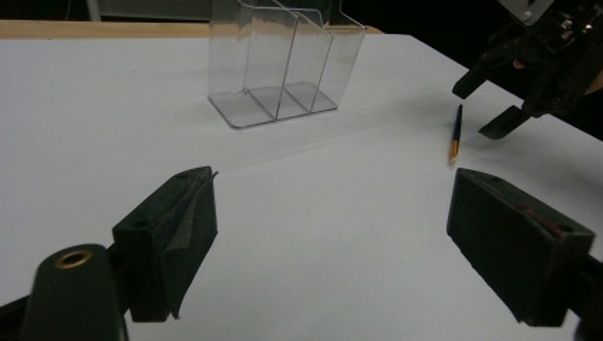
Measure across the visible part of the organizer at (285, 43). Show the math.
Real size ≈ 13.2 cm
Opposite edges: (209, 63), (353, 63)
Size in the image = 353 − 209 = 144 px
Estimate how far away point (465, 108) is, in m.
0.42
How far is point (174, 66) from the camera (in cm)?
32.1
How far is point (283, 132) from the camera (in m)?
0.28
